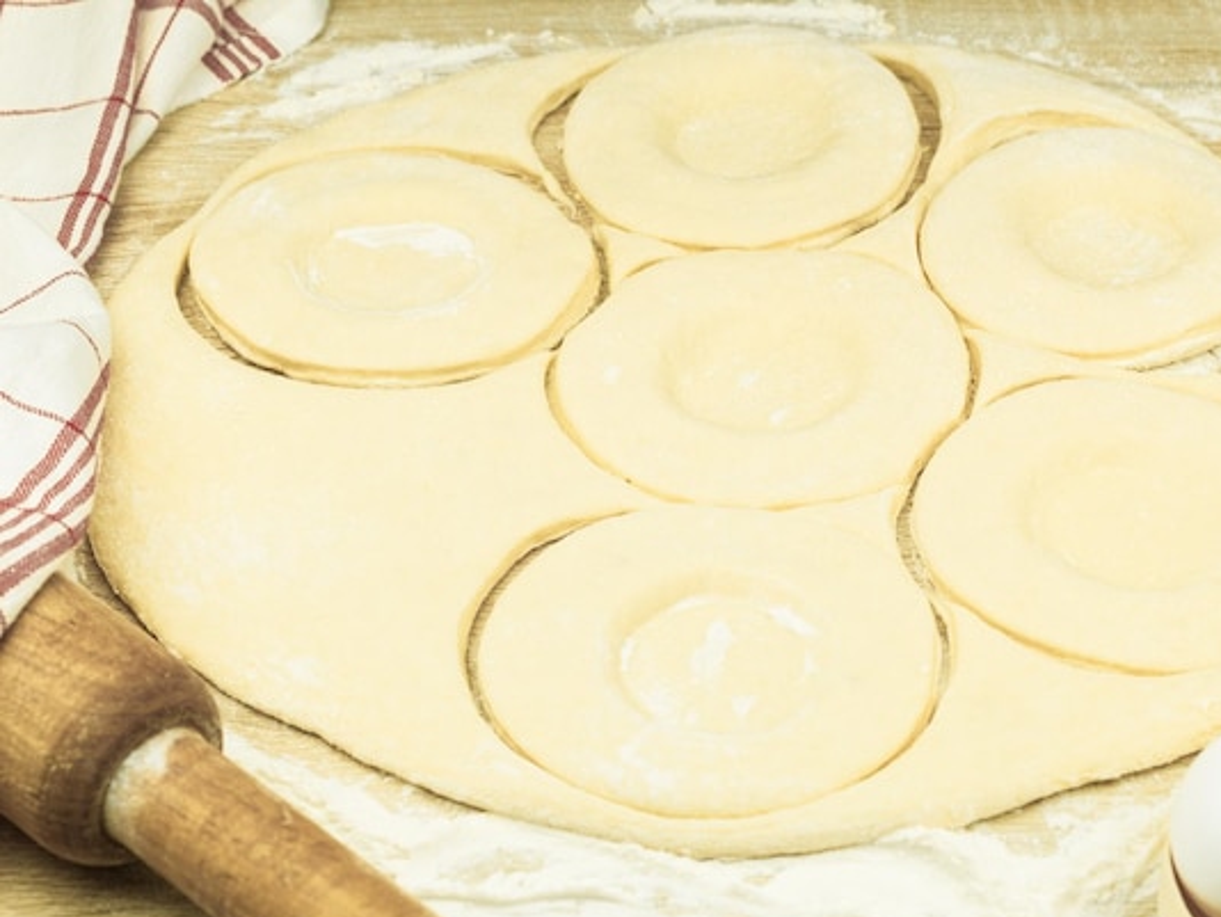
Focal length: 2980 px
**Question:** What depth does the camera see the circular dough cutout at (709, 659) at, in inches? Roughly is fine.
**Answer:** about 32 in

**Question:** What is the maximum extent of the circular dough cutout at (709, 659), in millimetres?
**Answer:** about 126 mm

